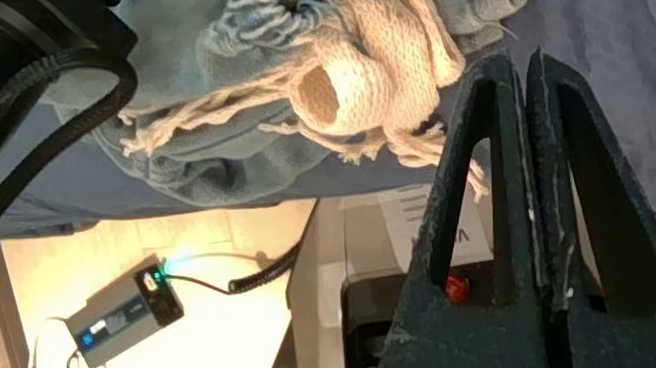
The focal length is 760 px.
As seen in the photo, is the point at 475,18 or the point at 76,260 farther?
the point at 76,260

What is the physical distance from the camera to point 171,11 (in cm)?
33.0

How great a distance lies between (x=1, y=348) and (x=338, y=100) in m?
1.426

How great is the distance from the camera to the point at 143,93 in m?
0.357

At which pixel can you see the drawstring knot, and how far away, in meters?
(364, 59), 0.300 meters

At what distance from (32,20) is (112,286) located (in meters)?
1.144

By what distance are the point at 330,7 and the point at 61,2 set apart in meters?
0.098

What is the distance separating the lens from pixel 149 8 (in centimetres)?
33.4

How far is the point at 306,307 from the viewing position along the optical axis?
0.855 meters

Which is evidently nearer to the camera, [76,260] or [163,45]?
[163,45]

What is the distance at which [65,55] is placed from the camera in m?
0.296

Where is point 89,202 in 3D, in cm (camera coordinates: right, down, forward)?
(-15.6, 1.0, 53.9)

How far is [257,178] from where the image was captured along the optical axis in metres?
0.399

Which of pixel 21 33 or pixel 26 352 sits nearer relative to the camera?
pixel 21 33

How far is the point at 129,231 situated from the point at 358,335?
629 mm

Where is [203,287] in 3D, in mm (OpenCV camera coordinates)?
(-192, 162, 1278)

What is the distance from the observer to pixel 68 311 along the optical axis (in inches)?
59.25

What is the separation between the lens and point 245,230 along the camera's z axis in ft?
3.929
